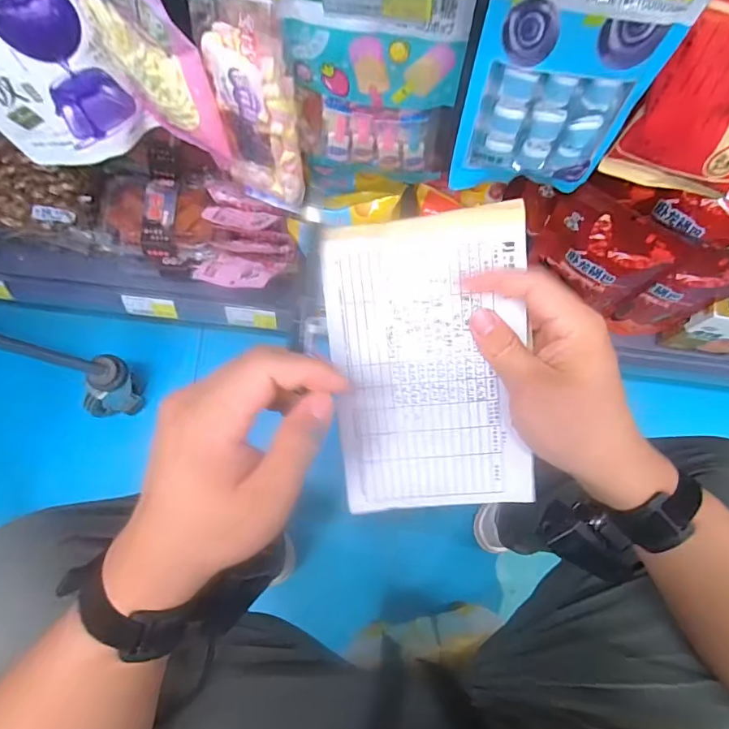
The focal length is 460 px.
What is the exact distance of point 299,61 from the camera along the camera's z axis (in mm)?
501

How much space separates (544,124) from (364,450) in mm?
390

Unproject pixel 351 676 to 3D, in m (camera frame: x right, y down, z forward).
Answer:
(-0.011, 0.313, 0.431)

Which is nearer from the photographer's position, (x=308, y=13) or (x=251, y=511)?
(x=251, y=511)

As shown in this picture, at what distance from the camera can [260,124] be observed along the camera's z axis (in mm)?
524

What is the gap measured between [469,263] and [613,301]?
1.736 ft

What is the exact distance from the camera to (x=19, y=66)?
1.751 ft

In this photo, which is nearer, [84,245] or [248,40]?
[248,40]

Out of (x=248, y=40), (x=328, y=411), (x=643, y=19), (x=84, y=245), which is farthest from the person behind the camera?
(x=84, y=245)

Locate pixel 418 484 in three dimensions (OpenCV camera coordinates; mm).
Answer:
(41, 87, 316)

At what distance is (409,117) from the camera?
53.2 cm

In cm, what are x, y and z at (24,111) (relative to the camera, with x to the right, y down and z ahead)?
(-34.8, -25.7, 56.8)

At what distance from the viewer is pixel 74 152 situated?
23.82 inches

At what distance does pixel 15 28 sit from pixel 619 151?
60.6cm

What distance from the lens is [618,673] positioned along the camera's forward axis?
1.160ft

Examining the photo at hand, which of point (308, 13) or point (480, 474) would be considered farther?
point (308, 13)

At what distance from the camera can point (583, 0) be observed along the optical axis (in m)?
0.381

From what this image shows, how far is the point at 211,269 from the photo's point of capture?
695 mm

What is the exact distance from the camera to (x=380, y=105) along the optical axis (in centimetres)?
51.9

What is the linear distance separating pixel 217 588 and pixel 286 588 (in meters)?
0.603

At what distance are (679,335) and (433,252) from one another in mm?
652

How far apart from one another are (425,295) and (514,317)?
0.060 m

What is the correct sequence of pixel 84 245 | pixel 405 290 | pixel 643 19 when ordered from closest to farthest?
pixel 405 290
pixel 643 19
pixel 84 245
